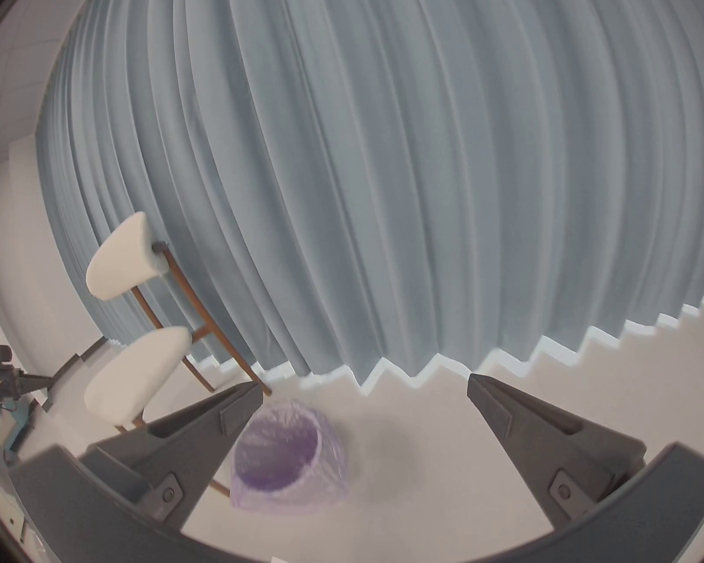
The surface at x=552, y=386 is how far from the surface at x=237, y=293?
about 110.3 cm
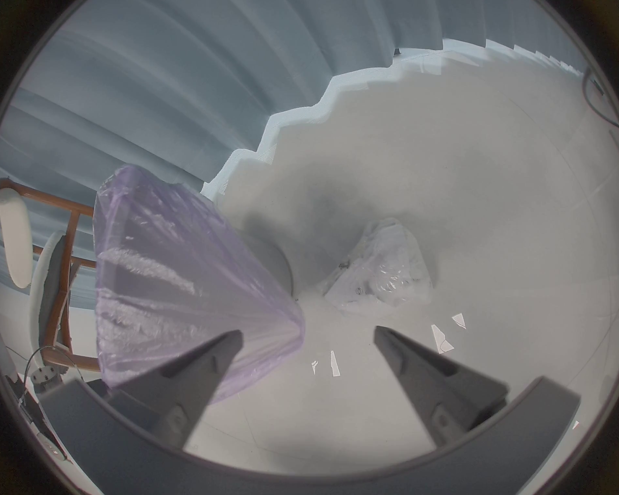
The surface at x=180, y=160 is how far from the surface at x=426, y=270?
about 58.7 cm
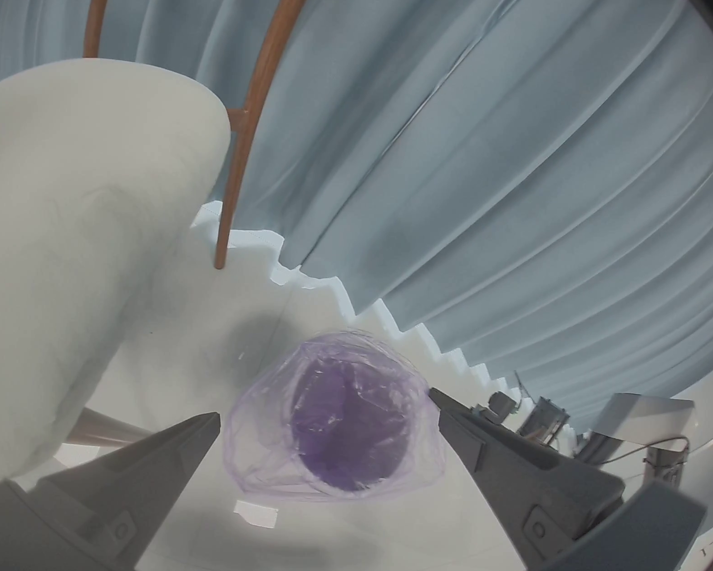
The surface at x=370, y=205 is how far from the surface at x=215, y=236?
about 42.9 cm
